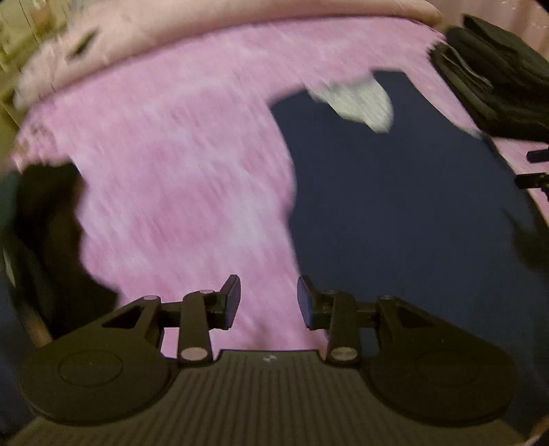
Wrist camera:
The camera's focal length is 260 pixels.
The depth of the spot at pixel <265, 40> exceeds that of the spot at pixel <394, 68> by 0.066 m.
The vector from the spot at pixel <394, 68> to the spot at pixel <268, 382> has a length of 0.586 m.
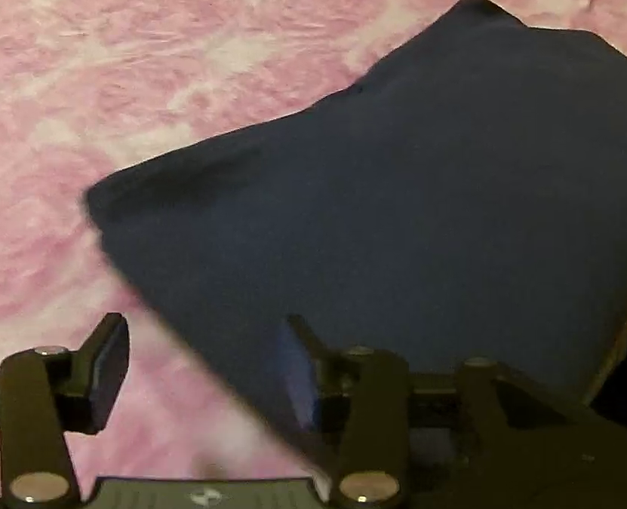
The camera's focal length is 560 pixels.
The vector from the spot at pixel <437, 7> to the spot at pixel <13, 465> has a length of 0.459 m.
